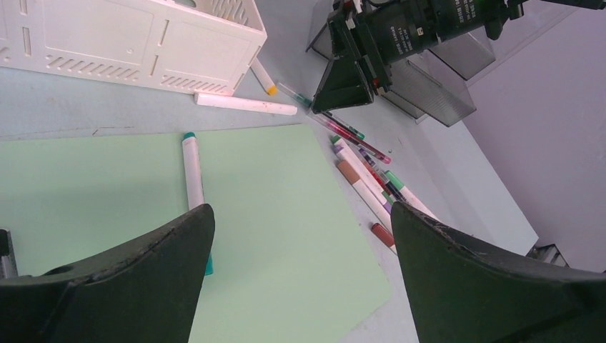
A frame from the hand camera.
Prompt: Do we move right or left to line up with the white marker @ <213, 100>?
Response: left

Prompt: If the gripper moves 0.1 meters in the direction it points, is it still short of the green sheet @ <93, 189>, or not?
Response: no

Prompt: Please report the left/right offset of the green sheet @ <93, 189> from the gripper. (in meters)
Response: 0.145 meters left

Prompt: how much further forward from the fingertips to the white marker @ <213, 100>
(in meters)
Response: 0.169 meters

